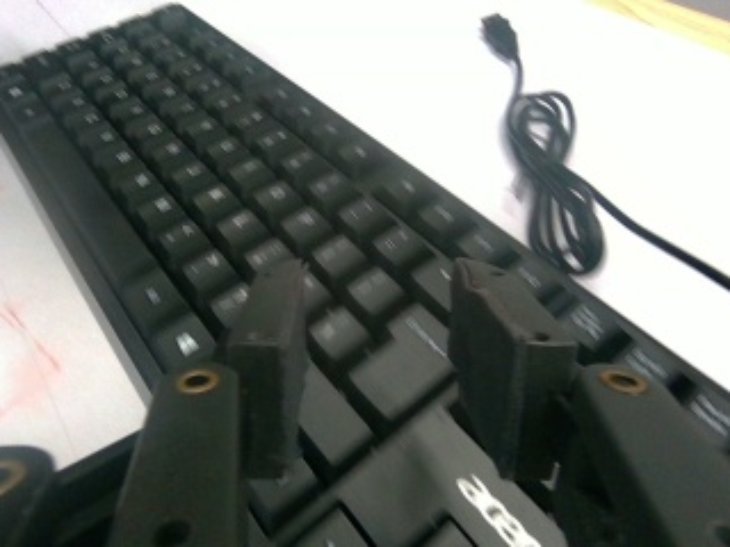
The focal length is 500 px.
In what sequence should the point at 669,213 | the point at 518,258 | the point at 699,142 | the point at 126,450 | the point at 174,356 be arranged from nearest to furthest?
the point at 126,450 → the point at 174,356 → the point at 518,258 → the point at 669,213 → the point at 699,142

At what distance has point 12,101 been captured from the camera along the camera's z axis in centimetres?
23.2

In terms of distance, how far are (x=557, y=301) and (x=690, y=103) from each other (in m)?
0.191

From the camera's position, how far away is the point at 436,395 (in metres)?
0.142

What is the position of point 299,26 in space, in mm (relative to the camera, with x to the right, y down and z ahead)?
(-43, -161, 320)

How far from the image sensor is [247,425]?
0.071 meters

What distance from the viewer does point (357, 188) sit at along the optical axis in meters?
0.195

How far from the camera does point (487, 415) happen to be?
0.085 meters

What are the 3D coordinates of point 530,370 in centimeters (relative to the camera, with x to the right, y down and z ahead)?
(2.4, 1.4, 7.4)

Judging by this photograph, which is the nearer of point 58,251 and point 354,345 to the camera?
point 354,345

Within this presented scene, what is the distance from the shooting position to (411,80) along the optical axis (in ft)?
0.922

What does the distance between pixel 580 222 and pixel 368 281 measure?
0.083 m

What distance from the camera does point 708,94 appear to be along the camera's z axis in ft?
0.923

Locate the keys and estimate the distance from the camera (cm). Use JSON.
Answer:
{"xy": [195, 172], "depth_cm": 19.7}

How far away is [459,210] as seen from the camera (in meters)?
0.183

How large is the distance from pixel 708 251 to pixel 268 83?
0.208 m

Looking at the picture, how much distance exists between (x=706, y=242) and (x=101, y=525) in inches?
9.12

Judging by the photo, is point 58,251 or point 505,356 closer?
point 505,356
